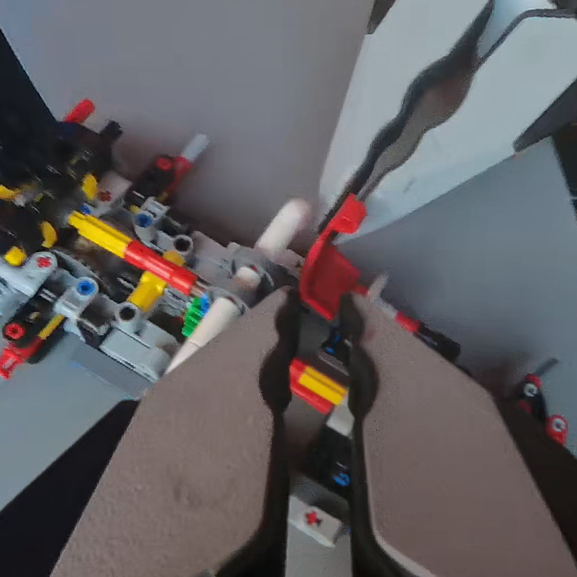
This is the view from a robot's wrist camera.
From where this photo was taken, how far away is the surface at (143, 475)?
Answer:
8 centimetres
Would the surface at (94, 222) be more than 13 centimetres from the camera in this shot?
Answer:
yes
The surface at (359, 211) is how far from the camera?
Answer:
17 centimetres
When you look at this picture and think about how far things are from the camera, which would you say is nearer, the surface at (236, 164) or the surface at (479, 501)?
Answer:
the surface at (479, 501)
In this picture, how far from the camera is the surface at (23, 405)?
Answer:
20 centimetres
